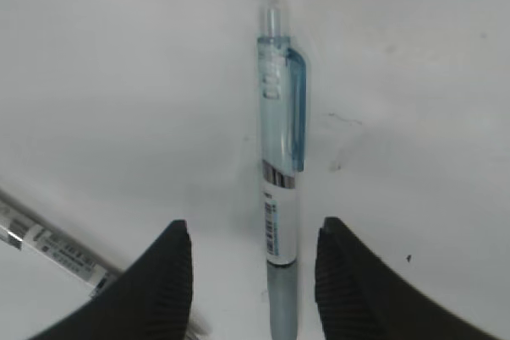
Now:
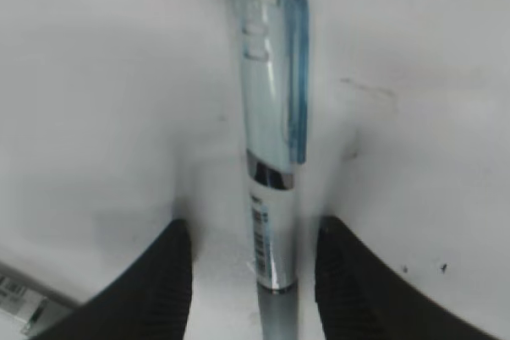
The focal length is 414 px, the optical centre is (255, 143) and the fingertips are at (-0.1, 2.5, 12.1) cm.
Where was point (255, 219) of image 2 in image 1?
[266, 209]
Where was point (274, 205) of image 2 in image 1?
[281, 199]
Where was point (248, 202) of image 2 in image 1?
[262, 196]
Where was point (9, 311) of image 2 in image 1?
[83, 278]
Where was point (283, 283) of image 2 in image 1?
[286, 260]
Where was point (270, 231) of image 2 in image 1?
[277, 218]
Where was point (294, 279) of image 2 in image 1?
[295, 257]
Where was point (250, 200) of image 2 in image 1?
[263, 195]
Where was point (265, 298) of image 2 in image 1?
[272, 273]
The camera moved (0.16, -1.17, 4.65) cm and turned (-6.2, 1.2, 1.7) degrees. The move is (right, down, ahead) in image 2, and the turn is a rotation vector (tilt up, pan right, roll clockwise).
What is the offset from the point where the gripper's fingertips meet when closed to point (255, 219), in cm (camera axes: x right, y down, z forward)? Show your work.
Same point in image 1: (266, 209)
Lens distortion: small
Without the rotation = (266, 209) rotated by (6.2, -1.2, -1.7) degrees = (259, 163)
Shift in y = 163 - 219 = -56 px
Pixels from centre = 163 - 143 = 20 px
Depth = (focal length * move down - pixels from centre * move ahead) / shift = (414 * (-1.17) - 20 * 4.65) / (-56) = (-484.38 - 93) / (-56) = -577.38 / (-56) = 10.3 cm
Right of the camera = (x - centre x) * depth / focal length = (255 - 255) * 10.3 / 414 = 0.0 cm
Down from the camera = (y - centre y) * depth / focal length = (219 - 143) * 10.3 / 414 = 1.9 cm
From the fingertips = (right, down, depth) - fingertips = (0.0, 1.9, 10.3) - (-0.1, 2.5, 12.1) = (0.1, -0.6, -1.8) cm
Is that point where the fingertips would close? maybe
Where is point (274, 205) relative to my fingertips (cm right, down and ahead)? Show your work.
Same point in image 1: (281, 199)
Lens distortion: small
Without the rotation = (281, 199) rotated by (6.2, -1.2, -1.7) degrees = (273, 153)
Shift in y = 153 - 205 = -52 px
Pixels from centre = 153 - 143 = 10 px
Depth = (focal length * move down - pixels from centre * move ahead) / shift = (414 * (-1.17) - 10 * 4.65) / (-52) = (-484.38 - 46.5) / (-52) = -530.88 / (-52) = 10.2 cm
Right of the camera = (x - centre x) * depth / focal length = (274 - 255) * 10.2 / 414 = 0.5 cm
Down from the camera = (y - centre y) * depth / focal length = (205 - 143) * 10.2 / 414 = 1.5 cm
From the fingertips = (right, down, depth) - fingertips = (0.5, 1.5, 10.2) - (-0.1, 2.5, 12.1) = (0.6, -1.0, -1.9) cm
Is that point where the fingertips would close? maybe
